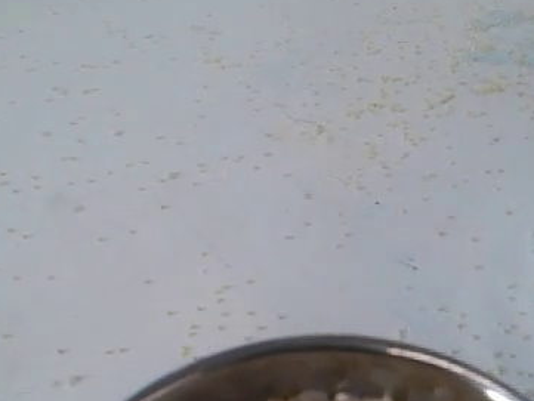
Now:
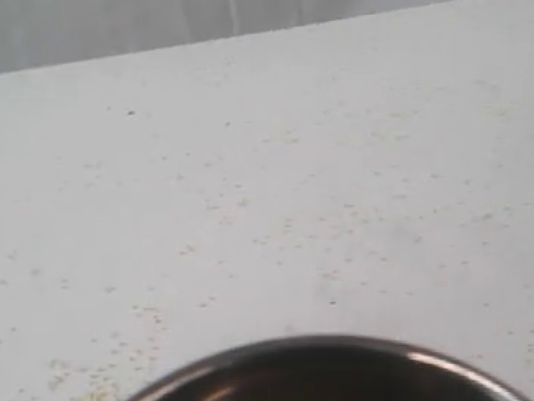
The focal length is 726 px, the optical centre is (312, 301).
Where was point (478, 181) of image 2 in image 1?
[172, 135]
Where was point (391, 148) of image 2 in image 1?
[74, 104]
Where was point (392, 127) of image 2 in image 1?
[82, 81]
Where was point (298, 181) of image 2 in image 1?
out of view
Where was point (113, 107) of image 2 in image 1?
out of view
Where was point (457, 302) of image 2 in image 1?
[111, 282]
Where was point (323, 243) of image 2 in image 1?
out of view
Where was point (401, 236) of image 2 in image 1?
[59, 205]
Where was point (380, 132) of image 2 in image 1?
[66, 87]
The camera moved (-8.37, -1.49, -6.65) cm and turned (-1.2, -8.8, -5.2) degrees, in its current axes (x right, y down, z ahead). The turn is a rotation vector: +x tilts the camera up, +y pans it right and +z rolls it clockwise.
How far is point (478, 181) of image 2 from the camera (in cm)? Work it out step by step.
In image 1: (172, 135)
Lens distortion: small
Corrected for the turn = (172, 135) rotated by (1.2, 8.8, 5.2) degrees = (301, 115)
Shift in x = 301 - 478 = -177 px
Pixels from centre = 301 - 312 = -11 px
Depth = (focal length * move right - pixels from centre * move ahead) / shift = (726 * (-8.37) - (-11) * (-6.65)) / (-177) = (-6076.62 - 73.15) / (-177) = -6149.77 / (-177) = 34.7 cm
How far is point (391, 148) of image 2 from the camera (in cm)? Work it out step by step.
In image 1: (74, 104)
Lens distortion: small
Corrected for the turn = (74, 104) rotated by (1.2, 8.8, 5.2) degrees = (210, 80)
Shift in x = 210 - 391 = -181 px
Pixels from centre = 210 - 312 = -102 px
Depth = (focal length * move right - pixels from centre * move ahead) / shift = (726 * (-8.37) - (-102) * (-6.65)) / (-181) = (-6076.62 - 678.3) / (-181) = -6754.92 / (-181) = 37.3 cm
